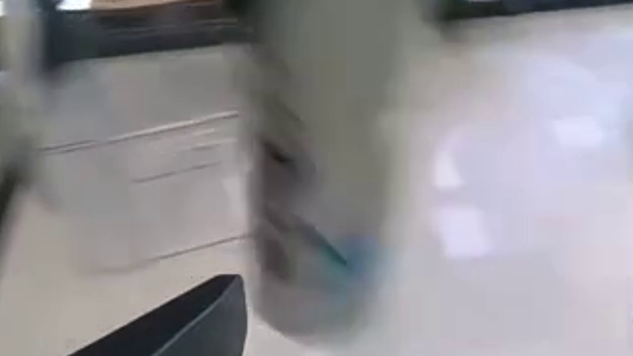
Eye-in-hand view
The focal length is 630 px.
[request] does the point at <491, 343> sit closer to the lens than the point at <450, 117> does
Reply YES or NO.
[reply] YES.
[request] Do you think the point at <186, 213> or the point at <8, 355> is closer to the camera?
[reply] The point at <8, 355>.
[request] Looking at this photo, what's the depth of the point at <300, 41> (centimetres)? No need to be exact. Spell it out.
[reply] Eighteen centimetres.
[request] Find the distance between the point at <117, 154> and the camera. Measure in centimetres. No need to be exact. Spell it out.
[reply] Fifty-one centimetres.
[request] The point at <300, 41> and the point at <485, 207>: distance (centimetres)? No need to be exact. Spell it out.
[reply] Twenty-nine centimetres.
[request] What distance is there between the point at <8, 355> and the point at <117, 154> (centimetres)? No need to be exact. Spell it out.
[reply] Eighteen centimetres.
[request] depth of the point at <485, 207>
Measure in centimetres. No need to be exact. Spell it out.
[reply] Forty-three centimetres.
